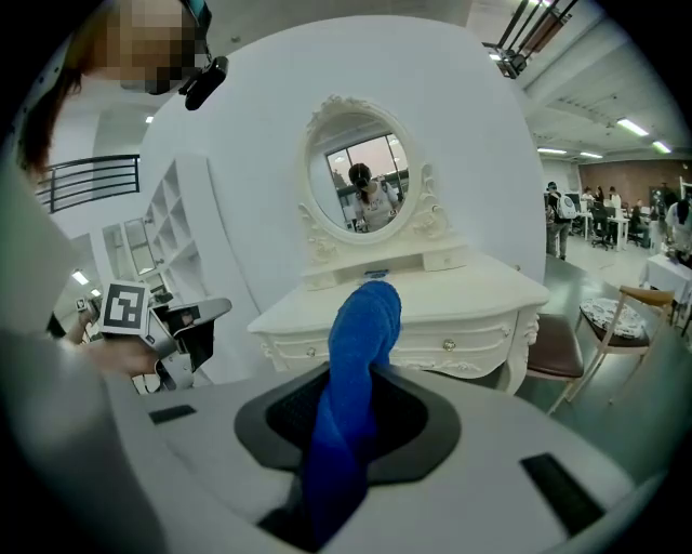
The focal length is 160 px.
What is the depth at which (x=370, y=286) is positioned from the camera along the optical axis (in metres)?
0.113

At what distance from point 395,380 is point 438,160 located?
785mm

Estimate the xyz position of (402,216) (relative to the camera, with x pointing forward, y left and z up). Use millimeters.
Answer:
(644, -225, 275)

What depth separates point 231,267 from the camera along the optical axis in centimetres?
100.3

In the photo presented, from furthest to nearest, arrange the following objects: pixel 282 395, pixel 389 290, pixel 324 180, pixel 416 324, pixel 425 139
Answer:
pixel 324 180
pixel 425 139
pixel 416 324
pixel 389 290
pixel 282 395

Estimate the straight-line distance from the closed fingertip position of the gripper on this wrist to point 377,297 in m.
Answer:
0.050

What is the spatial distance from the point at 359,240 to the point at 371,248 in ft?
0.210

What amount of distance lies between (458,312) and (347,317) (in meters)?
0.338

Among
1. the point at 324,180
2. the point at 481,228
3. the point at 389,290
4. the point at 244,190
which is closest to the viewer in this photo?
the point at 389,290

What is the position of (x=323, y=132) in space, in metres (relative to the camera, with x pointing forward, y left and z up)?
(0.600, 0.120, 0.697)

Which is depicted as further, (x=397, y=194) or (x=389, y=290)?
(x=397, y=194)

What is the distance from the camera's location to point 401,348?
17.01 inches

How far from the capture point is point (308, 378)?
78 mm

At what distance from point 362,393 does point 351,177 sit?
31.81 inches

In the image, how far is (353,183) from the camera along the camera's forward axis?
688mm

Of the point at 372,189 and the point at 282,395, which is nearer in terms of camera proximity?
the point at 282,395

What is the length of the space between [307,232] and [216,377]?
1022 millimetres

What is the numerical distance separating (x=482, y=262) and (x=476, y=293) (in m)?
0.255

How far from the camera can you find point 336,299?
0.590 metres

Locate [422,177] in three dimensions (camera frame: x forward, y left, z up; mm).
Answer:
(563, -294, 420)

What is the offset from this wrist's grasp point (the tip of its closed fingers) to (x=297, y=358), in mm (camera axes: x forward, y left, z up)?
(425, 175, -218)

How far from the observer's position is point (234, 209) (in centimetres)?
88.8

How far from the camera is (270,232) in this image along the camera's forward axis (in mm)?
870

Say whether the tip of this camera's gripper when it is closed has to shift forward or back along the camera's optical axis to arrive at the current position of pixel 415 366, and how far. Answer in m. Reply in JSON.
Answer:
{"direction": "forward", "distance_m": 0.328}

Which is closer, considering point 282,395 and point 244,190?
point 282,395

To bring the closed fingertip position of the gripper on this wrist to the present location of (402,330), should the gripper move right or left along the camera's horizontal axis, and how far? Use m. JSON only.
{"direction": "right", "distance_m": 0.145}

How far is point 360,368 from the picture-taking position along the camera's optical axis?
85mm
